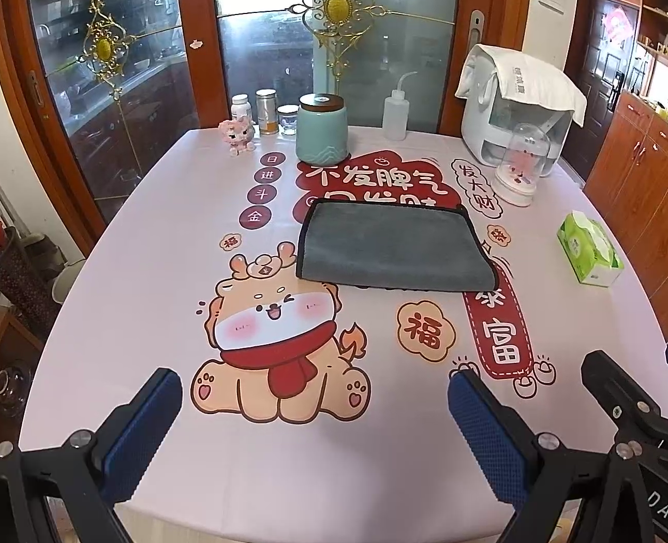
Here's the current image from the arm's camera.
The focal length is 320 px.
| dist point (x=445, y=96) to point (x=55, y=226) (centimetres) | 162.4 |
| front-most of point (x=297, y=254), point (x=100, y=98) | point (x=297, y=254) |
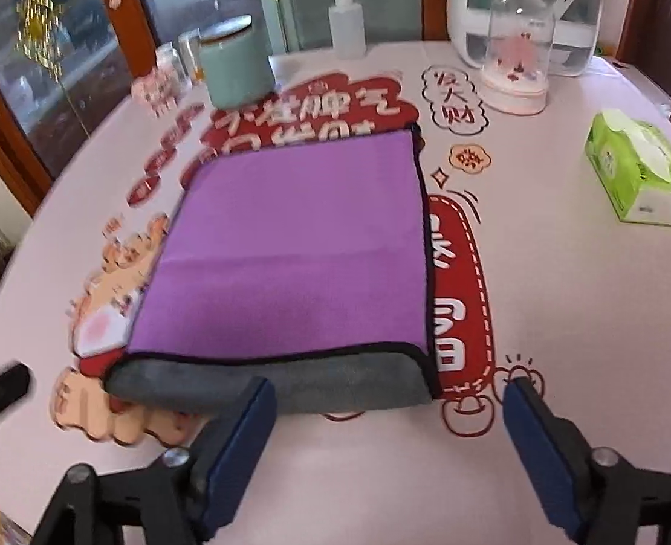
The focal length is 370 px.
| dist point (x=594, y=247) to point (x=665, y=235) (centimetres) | 11.3 |
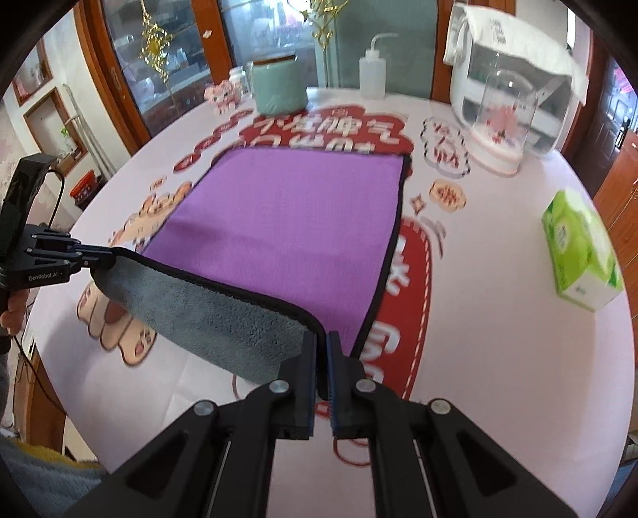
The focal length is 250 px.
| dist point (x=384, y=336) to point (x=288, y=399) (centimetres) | 13.3 |
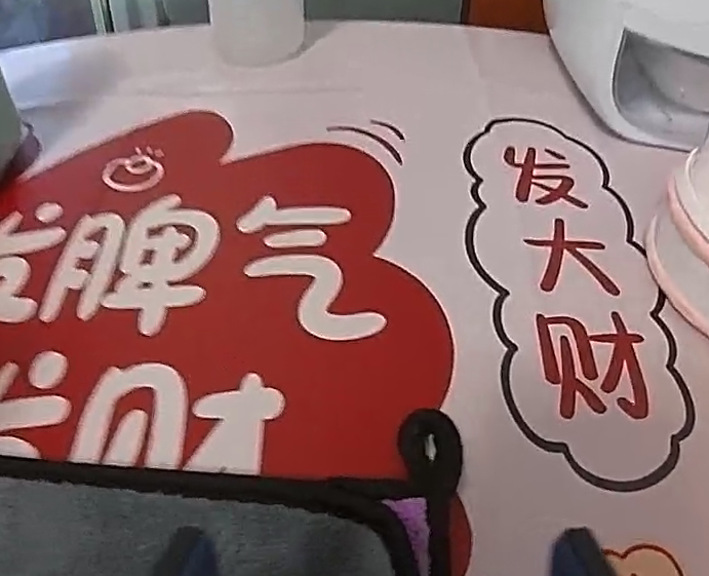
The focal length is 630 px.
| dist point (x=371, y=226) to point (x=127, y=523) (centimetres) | 16.2 |
